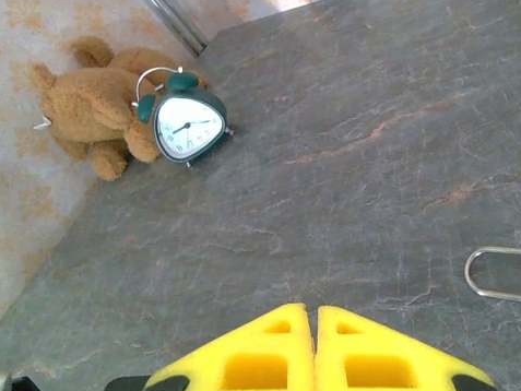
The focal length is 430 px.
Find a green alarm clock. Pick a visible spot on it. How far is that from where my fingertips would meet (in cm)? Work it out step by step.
Where the fingertips would meet: at (319, 329), depth ≈ 9.3 cm
Green alarm clock: at (190, 115), depth ≈ 49.7 cm
Ahead = object depth − fingertip depth = 49.7 − 9.3 = 40.4 cm
Right of the fingertips ≈ -14.9 cm
Down from the fingertips ≈ -9.8 cm
Distance = √(ahead² + right² + down²) = √(40.4² + (-14.9)² + (-9.8)²) = 44.2 cm
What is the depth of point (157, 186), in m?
0.544
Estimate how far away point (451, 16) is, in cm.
44.7
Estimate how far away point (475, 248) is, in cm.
27.4
